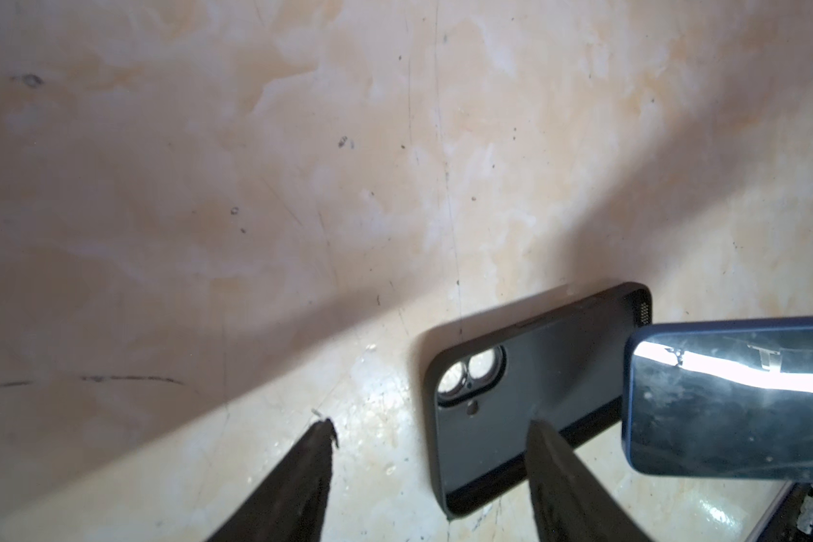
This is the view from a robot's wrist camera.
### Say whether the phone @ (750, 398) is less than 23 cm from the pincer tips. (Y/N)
Y.

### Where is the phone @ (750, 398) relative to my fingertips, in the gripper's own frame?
13.2 cm to the right / 2.1 cm down / 3.1 cm forward.

